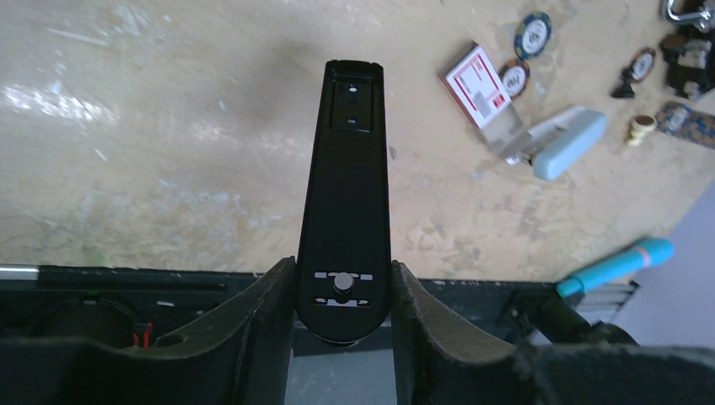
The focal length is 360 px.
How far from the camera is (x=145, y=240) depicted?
27.5 cm

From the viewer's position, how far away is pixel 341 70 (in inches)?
7.63

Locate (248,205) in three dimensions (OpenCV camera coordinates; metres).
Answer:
(-0.093, 0.000, 0.294)

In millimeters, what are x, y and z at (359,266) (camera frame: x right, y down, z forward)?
(-1, 23, 140)

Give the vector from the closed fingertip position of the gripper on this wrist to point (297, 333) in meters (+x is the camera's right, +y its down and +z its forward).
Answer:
(-0.062, 0.112, 0.237)

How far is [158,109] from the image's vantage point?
23.3 cm

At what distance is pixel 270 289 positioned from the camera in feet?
0.341

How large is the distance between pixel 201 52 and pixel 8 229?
171 millimetres

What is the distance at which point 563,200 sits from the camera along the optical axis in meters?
0.478

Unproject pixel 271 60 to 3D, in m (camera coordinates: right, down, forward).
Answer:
(-0.063, -0.099, 0.245)

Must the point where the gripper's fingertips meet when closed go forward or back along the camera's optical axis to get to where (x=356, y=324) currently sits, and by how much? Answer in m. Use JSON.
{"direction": "back", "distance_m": 0.020}

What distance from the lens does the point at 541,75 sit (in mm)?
350

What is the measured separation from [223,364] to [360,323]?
73 millimetres

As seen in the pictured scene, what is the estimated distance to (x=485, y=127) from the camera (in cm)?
34.8

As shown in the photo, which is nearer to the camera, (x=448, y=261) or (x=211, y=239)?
(x=211, y=239)

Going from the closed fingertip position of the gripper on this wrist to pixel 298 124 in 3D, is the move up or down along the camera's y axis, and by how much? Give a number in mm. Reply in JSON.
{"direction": "up", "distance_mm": 86}

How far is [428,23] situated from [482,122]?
102 mm

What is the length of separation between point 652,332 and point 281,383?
87.5cm

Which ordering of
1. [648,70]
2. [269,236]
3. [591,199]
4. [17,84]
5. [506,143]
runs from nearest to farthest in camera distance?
[17,84] → [269,236] → [506,143] → [648,70] → [591,199]

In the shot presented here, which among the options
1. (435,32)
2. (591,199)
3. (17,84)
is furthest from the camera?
(591,199)

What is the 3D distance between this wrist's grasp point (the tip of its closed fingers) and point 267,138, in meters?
0.158

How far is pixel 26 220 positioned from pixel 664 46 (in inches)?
23.62

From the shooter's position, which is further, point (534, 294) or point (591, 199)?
point (534, 294)

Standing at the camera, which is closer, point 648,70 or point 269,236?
point 269,236

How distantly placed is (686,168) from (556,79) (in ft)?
1.303

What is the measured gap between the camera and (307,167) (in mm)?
298

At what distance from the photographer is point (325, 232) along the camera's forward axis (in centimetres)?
14.6
